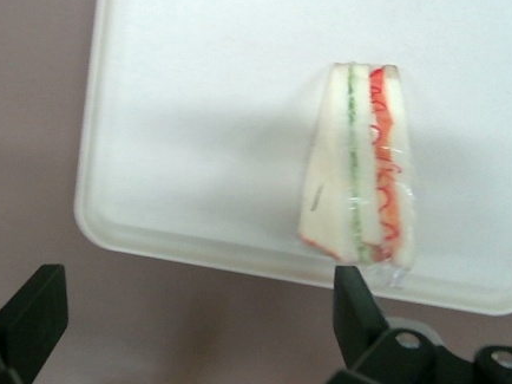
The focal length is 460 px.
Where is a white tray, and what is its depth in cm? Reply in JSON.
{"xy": [211, 14], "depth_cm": 33.4}
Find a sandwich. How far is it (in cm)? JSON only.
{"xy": [354, 161], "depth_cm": 29.4}
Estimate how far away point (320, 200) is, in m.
0.305
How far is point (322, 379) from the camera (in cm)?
40.3
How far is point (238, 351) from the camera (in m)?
0.398
